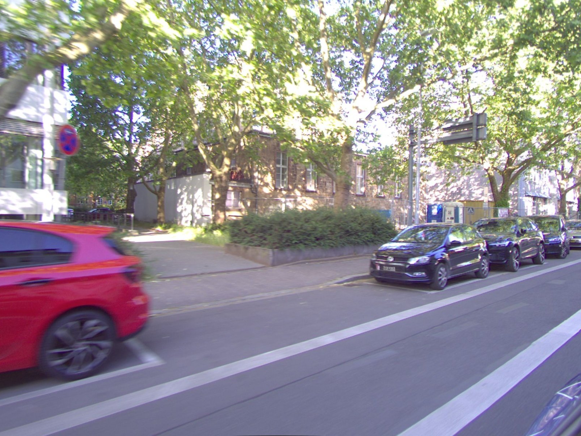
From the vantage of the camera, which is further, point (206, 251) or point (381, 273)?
point (206, 251)

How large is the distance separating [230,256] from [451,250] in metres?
6.20

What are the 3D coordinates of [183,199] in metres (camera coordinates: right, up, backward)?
(-8.28, 1.39, -27.67)

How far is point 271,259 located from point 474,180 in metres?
39.7

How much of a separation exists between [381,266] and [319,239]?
341 centimetres

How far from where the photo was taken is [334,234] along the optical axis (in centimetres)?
1176

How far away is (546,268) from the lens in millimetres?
11288

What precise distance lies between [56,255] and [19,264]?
0.35m

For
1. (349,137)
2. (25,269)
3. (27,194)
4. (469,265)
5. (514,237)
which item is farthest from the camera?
(27,194)

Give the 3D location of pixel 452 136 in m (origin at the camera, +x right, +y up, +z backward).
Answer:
(6.90, 3.35, -15.62)

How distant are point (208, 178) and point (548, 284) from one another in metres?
21.0

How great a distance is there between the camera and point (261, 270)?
9.49 metres

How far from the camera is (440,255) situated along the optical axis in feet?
26.0

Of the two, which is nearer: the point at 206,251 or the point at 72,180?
the point at 206,251

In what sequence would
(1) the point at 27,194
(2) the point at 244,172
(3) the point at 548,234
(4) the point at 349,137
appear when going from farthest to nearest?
(2) the point at 244,172
(1) the point at 27,194
(3) the point at 548,234
(4) the point at 349,137

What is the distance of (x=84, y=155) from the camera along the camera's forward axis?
31458 millimetres

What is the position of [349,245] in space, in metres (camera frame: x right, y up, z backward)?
(1.96, -0.87, -12.18)

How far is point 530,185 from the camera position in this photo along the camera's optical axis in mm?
39657

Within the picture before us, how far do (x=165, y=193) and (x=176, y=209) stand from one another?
2.52 meters

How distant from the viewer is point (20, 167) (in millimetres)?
16774

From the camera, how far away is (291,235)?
34.8 feet

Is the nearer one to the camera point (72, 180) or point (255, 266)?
point (255, 266)

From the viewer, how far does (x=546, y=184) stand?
43.4 m
